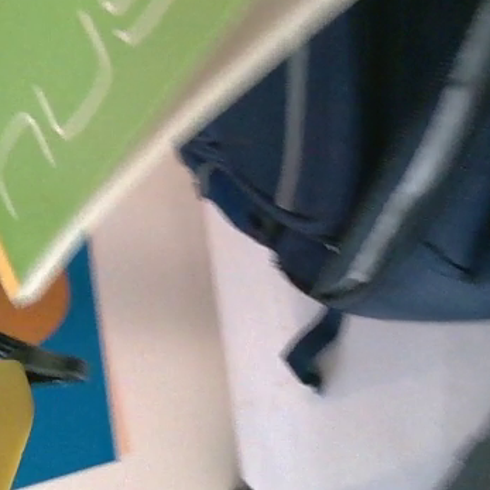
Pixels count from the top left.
Hit the navy bag at x=473, y=133 sideways toward the nearest side edge of the frame. Which way is that, left or right? Answer in JSON. -> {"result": "right"}
If I push the navy bag at x=473, y=133 from its right side, will it move away from the centre or toward the centre of the photo? Answer in JSON. -> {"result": "toward the centre"}
If this photo were flipped top-to-bottom, on which side would the green cover at x=34, y=9 appear, left or right? Answer in JSON. -> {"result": "left"}
